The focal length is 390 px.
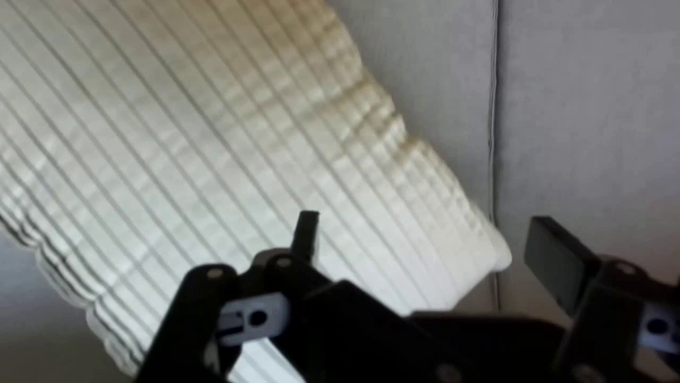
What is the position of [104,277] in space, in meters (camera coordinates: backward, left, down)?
(-0.230, 0.141, 0.051)

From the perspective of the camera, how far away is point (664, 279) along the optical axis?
44.2cm

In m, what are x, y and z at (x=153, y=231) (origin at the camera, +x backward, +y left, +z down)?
(-0.232, 0.113, 0.024)

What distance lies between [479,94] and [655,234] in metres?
0.264

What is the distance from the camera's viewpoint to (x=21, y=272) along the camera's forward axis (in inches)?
13.24

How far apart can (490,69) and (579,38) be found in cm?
10.5

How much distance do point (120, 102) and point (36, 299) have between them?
0.743 feet

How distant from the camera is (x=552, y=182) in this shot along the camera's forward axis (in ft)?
1.358

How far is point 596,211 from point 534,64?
0.173 meters

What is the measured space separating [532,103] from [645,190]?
17.0 centimetres

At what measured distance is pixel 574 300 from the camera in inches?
5.05

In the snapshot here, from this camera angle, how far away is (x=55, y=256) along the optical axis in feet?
0.748

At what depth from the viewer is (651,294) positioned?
0.107m

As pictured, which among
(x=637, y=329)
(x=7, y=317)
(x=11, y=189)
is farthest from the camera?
(x=7, y=317)

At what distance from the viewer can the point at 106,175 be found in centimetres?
22.7

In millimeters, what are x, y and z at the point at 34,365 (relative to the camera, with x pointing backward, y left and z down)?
(-342, 270, 152)

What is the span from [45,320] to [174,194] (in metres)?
0.221

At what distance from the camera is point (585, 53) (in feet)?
1.344

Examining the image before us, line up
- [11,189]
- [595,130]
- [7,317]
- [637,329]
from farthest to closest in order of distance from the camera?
[595,130] → [7,317] → [11,189] → [637,329]

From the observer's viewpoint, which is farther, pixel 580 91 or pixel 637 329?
pixel 580 91

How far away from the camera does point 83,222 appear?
22.7 centimetres

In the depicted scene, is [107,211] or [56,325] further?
[56,325]

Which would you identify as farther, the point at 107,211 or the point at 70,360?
the point at 70,360
